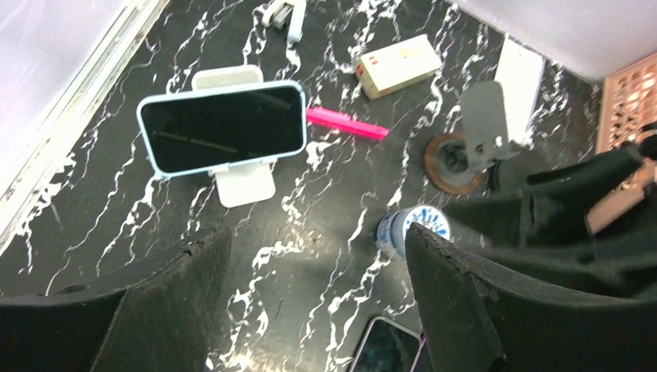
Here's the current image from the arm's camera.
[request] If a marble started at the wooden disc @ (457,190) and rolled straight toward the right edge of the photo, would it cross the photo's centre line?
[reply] no
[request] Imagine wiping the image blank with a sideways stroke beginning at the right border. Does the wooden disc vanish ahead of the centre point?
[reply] yes
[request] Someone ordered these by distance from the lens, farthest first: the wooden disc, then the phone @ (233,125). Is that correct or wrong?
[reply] correct
